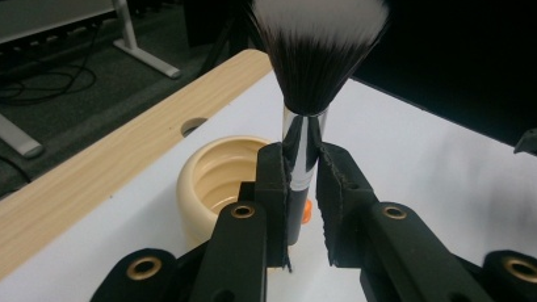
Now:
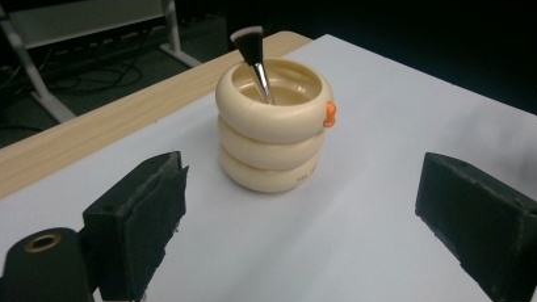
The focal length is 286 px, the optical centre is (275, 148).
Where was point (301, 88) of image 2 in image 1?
hidden
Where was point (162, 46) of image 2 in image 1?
[116, 43]
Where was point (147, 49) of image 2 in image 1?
[99, 46]
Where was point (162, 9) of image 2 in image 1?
[111, 3]
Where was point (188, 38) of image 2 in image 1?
[144, 32]
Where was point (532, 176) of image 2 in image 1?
[500, 216]
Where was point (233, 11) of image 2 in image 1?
[191, 4]
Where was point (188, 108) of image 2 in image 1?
[147, 172]
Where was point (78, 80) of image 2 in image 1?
[21, 87]
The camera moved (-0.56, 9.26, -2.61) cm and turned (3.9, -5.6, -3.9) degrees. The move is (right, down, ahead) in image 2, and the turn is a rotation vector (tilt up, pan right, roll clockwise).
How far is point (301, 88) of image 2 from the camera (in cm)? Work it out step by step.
Same point in image 1: hidden, so can't triangulate
Depth ≈ 28.5 cm
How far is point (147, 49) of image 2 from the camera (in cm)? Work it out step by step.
Same point in image 1: (99, 46)
Lens distortion: small
With the camera's turn undone = (99, 46) rotated by (-3.9, 5.6, 3.9) degrees = (145, 62)
Shift in y = 62 - 49 = 13 px
Pixels from centre = 62 - 148 = -86 px
Depth = (focal length × move down - pixels from centre × move ahead) / shift = (286 × 9.26 - (-86) × (-2.61)) / 13 = (2648.36 - 224.46) / 13 = 2423.9 / 13 = 186.5 cm
